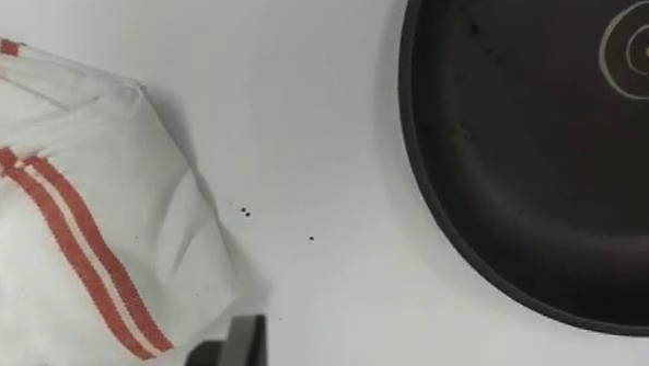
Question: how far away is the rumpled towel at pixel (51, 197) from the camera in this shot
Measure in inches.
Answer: 17

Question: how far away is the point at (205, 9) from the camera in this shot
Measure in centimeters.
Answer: 46

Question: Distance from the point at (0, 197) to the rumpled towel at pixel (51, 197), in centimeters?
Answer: 3

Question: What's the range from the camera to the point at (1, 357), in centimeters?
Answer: 47

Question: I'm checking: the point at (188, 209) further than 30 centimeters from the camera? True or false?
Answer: True.

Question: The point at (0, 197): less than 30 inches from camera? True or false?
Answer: True.

